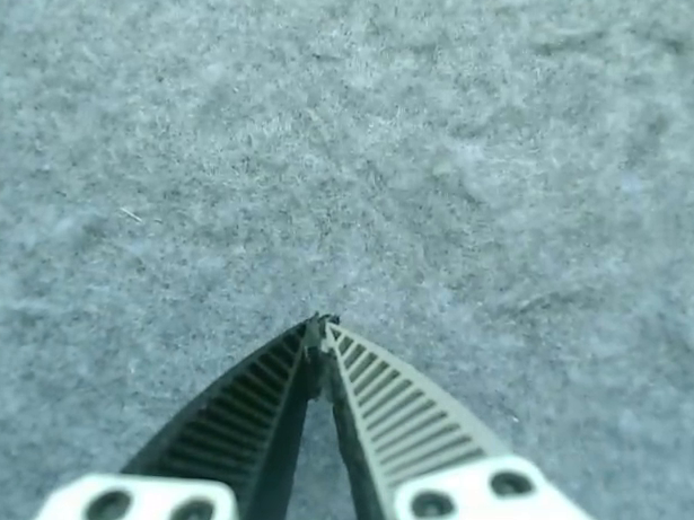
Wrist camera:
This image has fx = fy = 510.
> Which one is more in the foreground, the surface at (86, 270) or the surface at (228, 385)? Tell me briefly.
The surface at (228, 385), I think.
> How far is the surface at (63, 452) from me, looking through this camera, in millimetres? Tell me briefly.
Somewhere near 134 mm.
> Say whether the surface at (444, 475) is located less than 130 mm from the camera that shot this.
Yes.
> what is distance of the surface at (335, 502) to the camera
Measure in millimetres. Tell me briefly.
Somewhere near 134 mm.
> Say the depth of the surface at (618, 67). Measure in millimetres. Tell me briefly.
Roughly 148 mm from the viewpoint.
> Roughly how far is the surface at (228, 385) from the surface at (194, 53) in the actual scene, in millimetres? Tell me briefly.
96 mm or so.
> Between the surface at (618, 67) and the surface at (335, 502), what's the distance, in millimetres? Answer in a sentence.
My estimate is 146 mm.
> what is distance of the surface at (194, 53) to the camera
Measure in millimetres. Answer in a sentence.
Its depth is about 145 mm.
